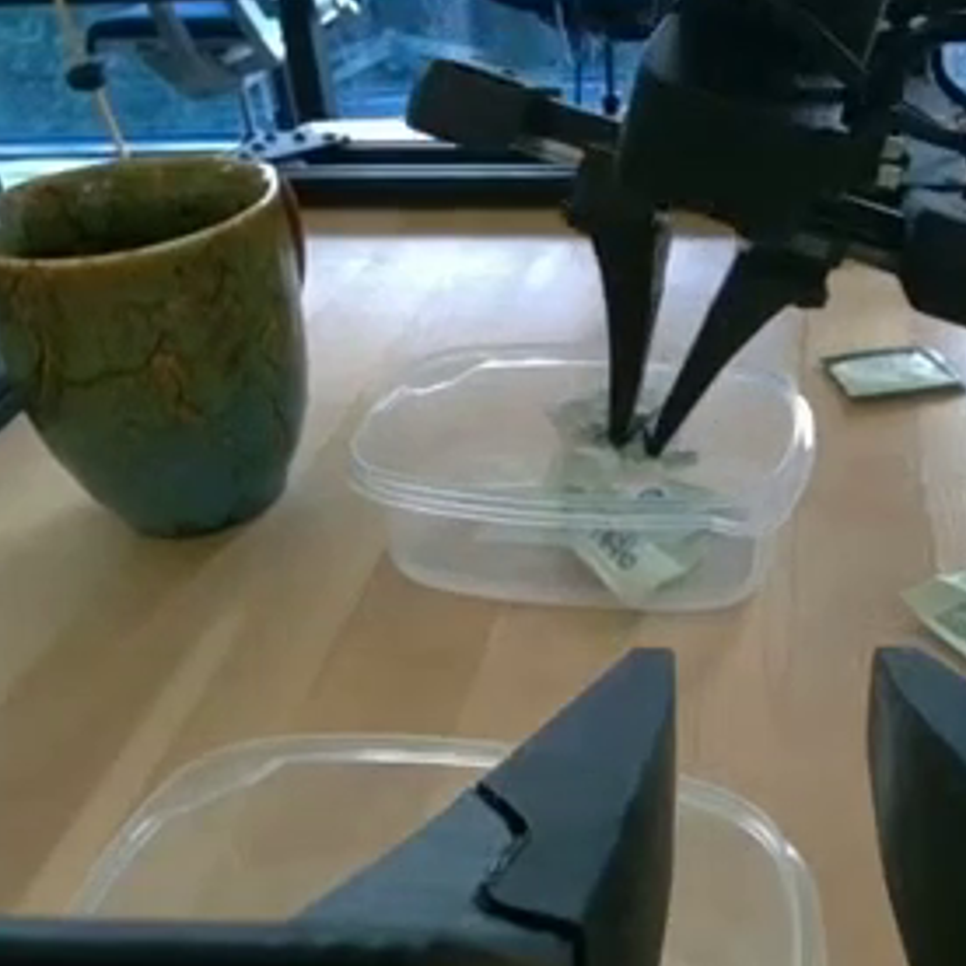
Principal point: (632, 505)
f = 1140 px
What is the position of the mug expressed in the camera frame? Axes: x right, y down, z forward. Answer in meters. -0.142, -0.043, 0.357
